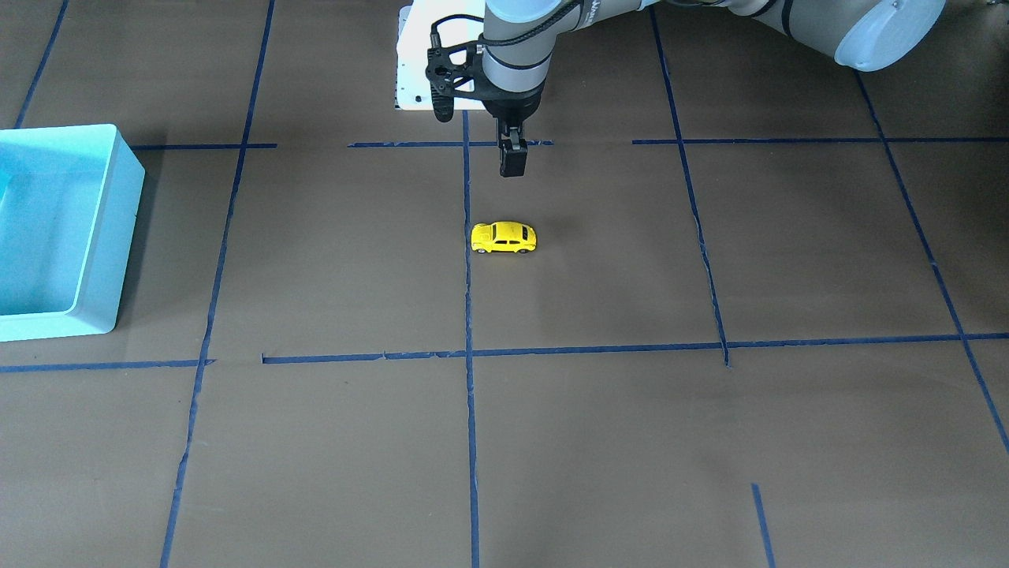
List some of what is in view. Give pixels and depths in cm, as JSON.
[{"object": "turquoise plastic bin", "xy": [71, 196], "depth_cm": 91.1}]
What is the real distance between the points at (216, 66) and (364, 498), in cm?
85.3
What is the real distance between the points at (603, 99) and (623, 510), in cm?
74.3
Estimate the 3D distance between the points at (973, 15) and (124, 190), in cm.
173.0
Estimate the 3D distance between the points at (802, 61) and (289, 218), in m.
1.058
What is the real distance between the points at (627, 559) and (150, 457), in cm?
66.9
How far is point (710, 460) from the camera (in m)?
0.783
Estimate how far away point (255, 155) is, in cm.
96.4
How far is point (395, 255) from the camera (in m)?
0.893
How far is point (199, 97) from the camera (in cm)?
101.3
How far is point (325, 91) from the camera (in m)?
1.028
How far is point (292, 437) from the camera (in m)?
0.775
